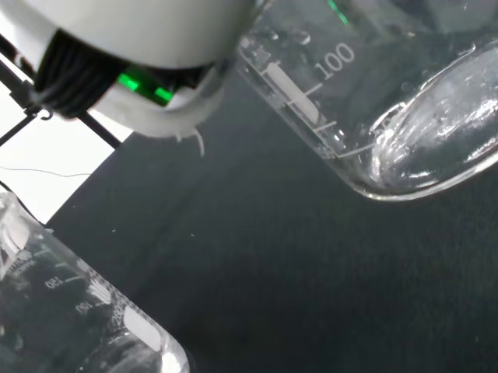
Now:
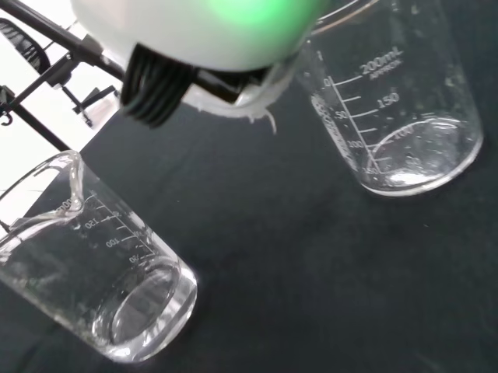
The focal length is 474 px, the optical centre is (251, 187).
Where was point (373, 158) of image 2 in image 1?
moved
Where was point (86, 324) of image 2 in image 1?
out of view
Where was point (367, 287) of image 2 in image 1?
out of view
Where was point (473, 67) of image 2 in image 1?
out of view
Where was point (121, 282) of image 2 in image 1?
out of view
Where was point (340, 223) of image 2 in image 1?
[404, 321]
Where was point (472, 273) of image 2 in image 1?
out of view
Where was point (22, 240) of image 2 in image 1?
out of view
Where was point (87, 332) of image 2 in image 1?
out of view
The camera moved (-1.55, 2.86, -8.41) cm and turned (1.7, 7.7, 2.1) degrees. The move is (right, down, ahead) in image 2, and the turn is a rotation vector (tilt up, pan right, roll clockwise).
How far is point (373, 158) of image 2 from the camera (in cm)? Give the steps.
Match in image 1: it moved, so can't triangulate
Depth by eye ≈ 22.0 cm
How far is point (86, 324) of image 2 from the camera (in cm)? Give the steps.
Match in image 1: out of view, so can't triangulate
Depth by eye ≈ 23.6 cm
